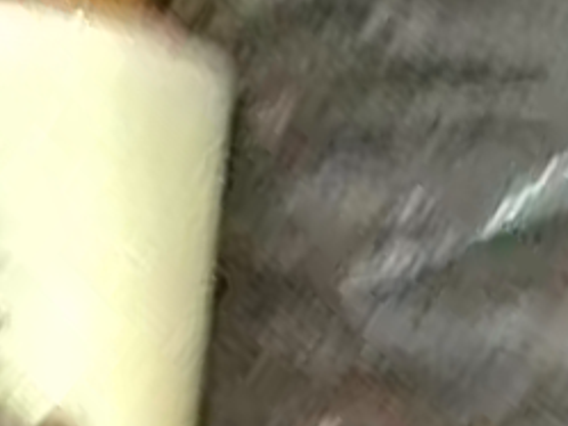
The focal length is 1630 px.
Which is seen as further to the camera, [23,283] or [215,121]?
[215,121]

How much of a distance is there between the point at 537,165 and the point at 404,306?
0.044 meters

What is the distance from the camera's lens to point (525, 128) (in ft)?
1.224

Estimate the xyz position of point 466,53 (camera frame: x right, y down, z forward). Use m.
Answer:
(0.042, -0.037, 0.380)

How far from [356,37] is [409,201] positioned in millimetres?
42

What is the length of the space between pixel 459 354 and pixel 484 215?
3.2 cm

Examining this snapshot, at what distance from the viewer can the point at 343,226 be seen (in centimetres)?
38.0

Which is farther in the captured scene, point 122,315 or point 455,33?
point 455,33

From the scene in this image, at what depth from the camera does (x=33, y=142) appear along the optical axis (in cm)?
31.4

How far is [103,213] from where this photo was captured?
32.3 centimetres

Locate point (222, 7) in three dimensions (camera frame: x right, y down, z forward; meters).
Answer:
(-0.015, -0.051, 0.404)

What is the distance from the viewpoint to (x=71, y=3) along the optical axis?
32.8 cm

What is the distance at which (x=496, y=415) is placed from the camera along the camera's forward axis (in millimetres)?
371

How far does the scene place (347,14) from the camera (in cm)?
38.6

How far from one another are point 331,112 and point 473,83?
0.110 ft

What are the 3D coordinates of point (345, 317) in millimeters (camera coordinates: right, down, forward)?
(14, 24, 374)

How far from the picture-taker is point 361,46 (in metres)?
0.384

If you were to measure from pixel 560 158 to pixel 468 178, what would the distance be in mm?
21

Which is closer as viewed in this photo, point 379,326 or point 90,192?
point 90,192

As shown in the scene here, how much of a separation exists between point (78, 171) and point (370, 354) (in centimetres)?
9.1

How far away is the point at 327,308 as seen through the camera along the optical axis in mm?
381
